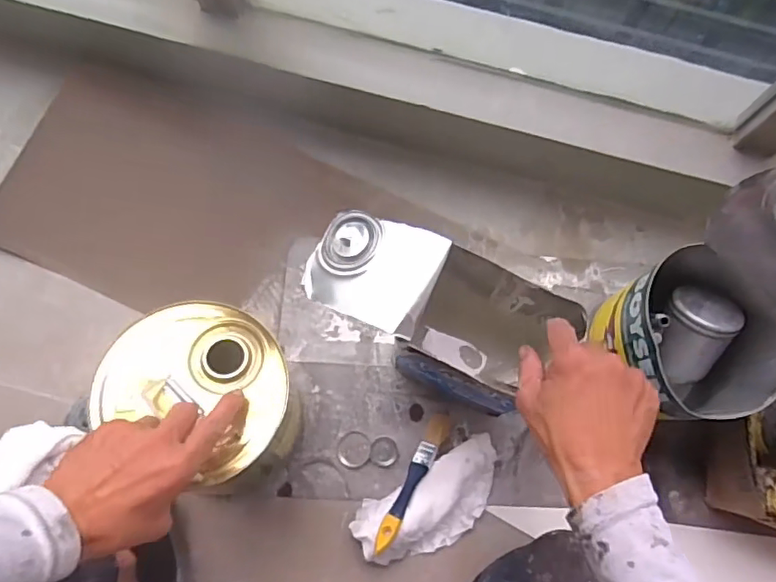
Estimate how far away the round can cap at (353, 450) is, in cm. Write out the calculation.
Opposite edges: (353, 430), (353, 469)
Actual size ≈ 4.8 cm
Size in pixels = 469 − 430 = 39 px
Focal length ≈ 560 px
Depth = focal length × actual size ÷ size in pixels = 560 × 4.8 ÷ 39 = 68.9 cm
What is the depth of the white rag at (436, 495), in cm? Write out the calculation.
Opposite edges: (353, 538), (496, 452)
Actual size ≈ 19.5 cm
Size in pixels = √((496 − 353)² + (538 − 452)²) = 167 px
Depth = focal length × actual size ÷ size in pixels = 560 × 19.5 ÷ 167 = 65.4 cm
